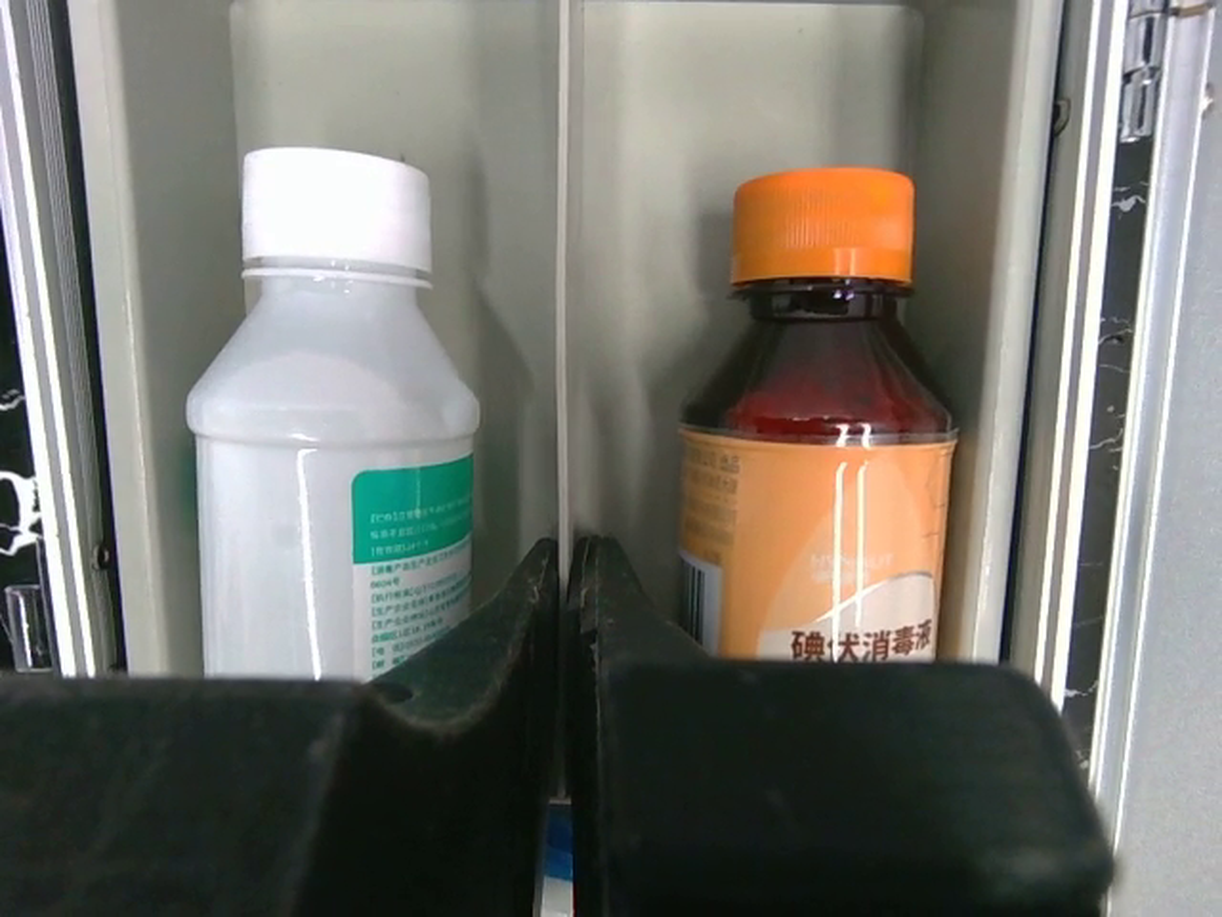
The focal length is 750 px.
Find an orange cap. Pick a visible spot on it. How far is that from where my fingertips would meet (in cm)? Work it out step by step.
Where the fingertips would meet: pixel (571, 550), depth ~ 14.9 cm
Orange cap: pixel (804, 220), depth ~ 11.0 cm
Ahead = object depth - fingertip depth = 11.0 - 14.9 = -3.9 cm
Right of the fingertips ~ 3.6 cm
Down from the fingertips ~ -5.3 cm
Total distance = sqrt(ahead**2 + right**2 + down**2) = sqrt((-3.9)**2 + 3.6**2 + (-5.3)**2) = 7.5 cm
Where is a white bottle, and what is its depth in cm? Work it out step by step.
Position in the image: (333, 419)
Edge pixels: (187, 410), (477, 418)
Size in the image = sqrt((477 - 187)**2 + (418 - 410)**2) = 290 px
Real size ~ 4.3 cm
Distance from the camera = focal length * real size / size in the image = 750 * 4.3 / 290 = 11.1 cm
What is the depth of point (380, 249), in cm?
11.3
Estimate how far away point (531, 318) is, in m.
0.149
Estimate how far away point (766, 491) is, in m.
0.110
